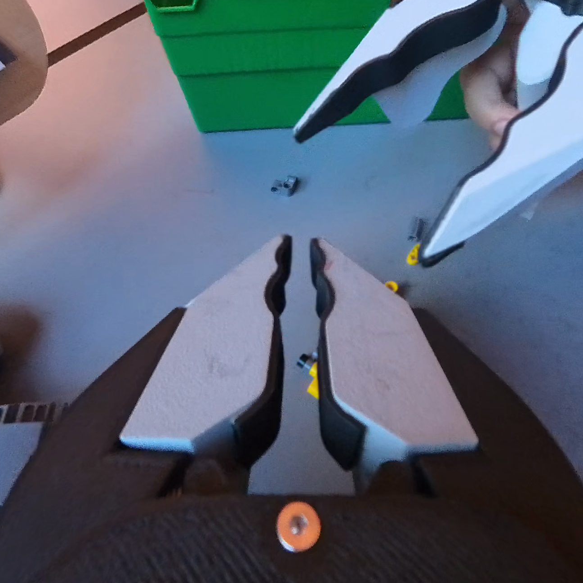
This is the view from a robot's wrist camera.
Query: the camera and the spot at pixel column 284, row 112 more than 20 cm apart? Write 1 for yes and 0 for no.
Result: 1
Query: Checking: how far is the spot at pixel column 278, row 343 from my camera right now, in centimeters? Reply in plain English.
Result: The z-distance from the camera to the spot at pixel column 278, row 343 is 8.6 cm.
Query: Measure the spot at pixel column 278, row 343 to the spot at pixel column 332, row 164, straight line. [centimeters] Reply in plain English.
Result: Between the spot at pixel column 278, row 343 and the spot at pixel column 332, row 164, the distance is 21.5 cm.
